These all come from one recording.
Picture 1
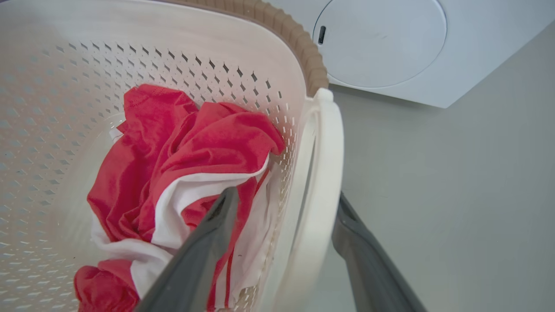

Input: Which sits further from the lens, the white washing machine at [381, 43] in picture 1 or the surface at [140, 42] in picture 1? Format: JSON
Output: {"result": "white washing machine at [381, 43] in picture 1"}
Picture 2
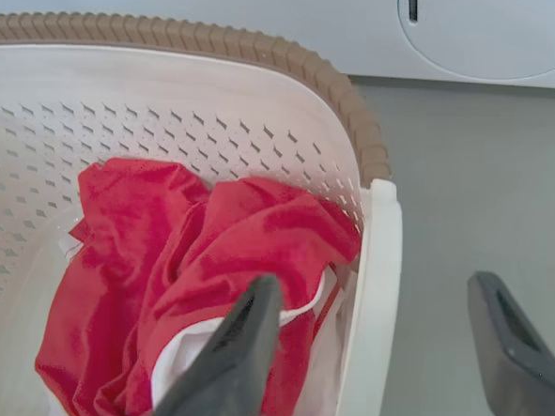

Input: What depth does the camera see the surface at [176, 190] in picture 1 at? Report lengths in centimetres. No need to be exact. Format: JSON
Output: {"result_cm": 13}
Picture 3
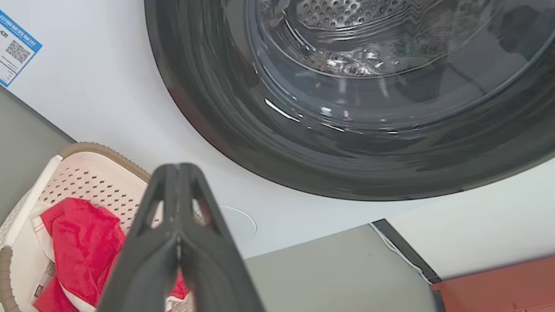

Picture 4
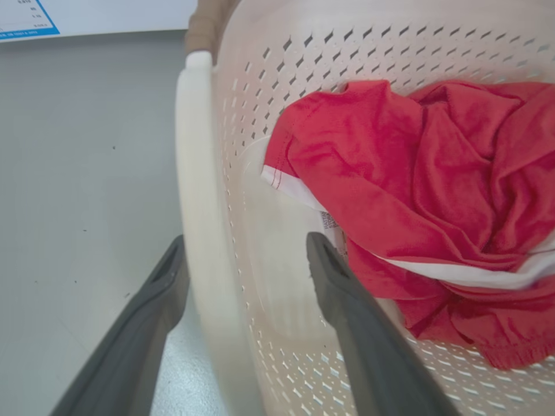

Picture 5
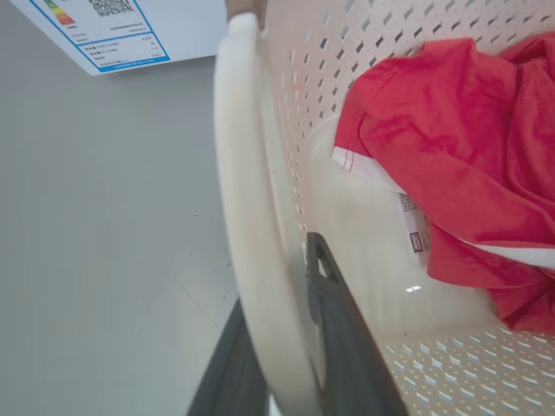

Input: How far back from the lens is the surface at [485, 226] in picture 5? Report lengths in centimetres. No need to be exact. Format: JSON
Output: {"result_cm": 16}
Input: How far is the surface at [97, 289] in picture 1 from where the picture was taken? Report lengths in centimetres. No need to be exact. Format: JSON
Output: {"result_cm": 13}
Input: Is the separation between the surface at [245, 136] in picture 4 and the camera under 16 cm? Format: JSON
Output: {"result": false}
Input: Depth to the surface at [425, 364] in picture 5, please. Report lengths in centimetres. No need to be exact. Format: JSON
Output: {"result_cm": 17}
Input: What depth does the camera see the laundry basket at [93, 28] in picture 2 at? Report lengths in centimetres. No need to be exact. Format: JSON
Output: {"result_cm": 21}
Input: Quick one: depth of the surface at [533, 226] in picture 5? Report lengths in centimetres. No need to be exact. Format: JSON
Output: {"result_cm": 15}
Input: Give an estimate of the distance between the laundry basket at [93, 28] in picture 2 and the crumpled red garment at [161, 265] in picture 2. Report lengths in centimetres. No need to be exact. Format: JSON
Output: {"result_cm": 11}
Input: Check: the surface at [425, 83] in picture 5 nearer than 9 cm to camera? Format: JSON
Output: {"result": false}
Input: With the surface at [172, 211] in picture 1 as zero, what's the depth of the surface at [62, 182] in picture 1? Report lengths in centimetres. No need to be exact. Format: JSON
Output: {"result_cm": 10}
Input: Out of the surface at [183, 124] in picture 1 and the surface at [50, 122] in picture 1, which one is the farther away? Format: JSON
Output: {"result": "surface at [50, 122] in picture 1"}
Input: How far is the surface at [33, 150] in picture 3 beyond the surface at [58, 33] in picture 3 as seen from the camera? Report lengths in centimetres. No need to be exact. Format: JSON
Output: {"result_cm": 8}
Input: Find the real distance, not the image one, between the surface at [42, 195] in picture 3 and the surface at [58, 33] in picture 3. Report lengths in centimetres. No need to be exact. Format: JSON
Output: {"result_cm": 23}
